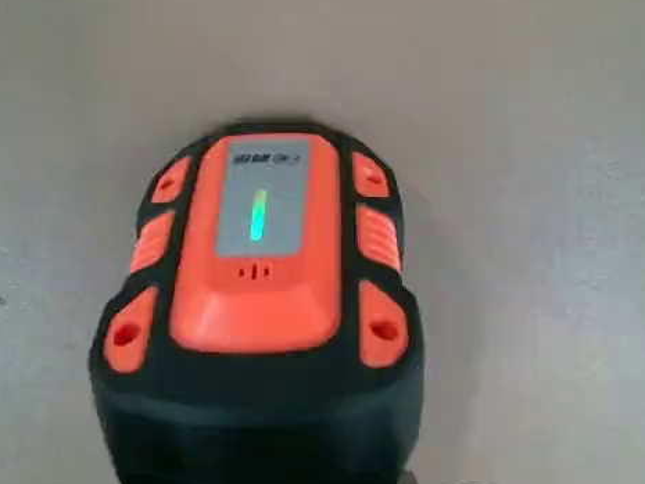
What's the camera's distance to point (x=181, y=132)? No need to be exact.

16 cm.

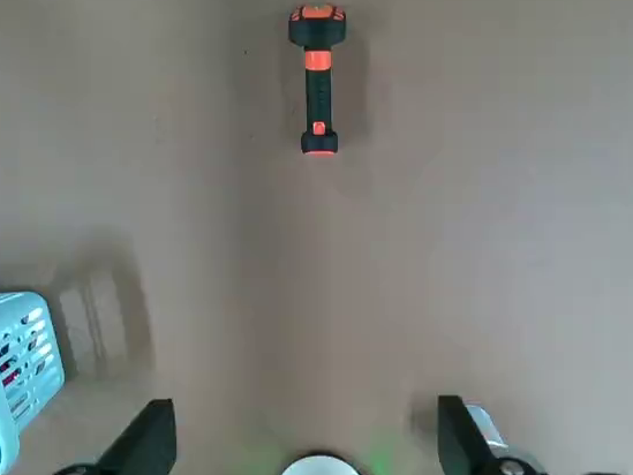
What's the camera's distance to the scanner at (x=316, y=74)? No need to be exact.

54 cm.

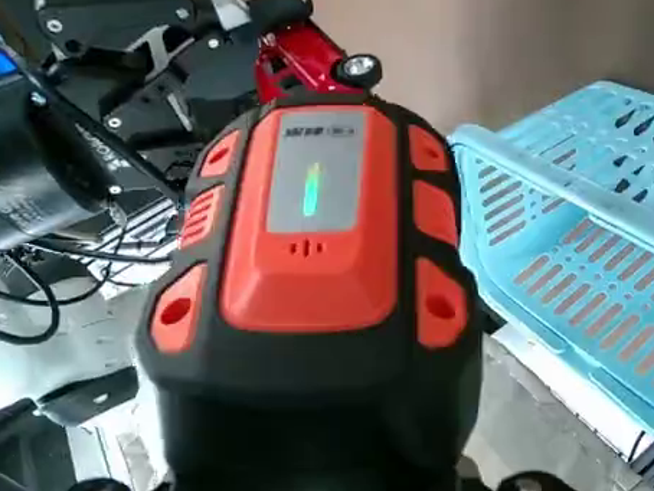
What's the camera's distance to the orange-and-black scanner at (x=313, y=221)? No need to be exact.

12 cm.

